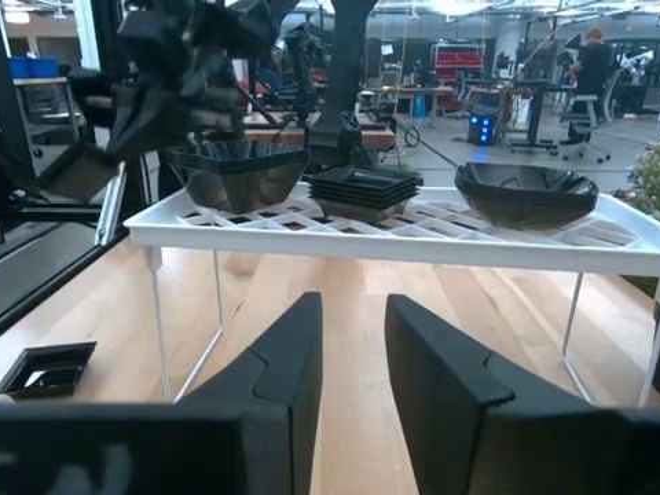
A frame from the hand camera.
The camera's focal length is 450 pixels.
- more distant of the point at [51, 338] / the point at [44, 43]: the point at [44, 43]
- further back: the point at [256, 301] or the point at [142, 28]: the point at [256, 301]
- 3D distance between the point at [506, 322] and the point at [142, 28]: 45.8 cm
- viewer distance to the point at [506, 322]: 47.4 cm
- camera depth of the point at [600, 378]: 38.8 cm
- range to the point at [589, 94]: 384.3 cm
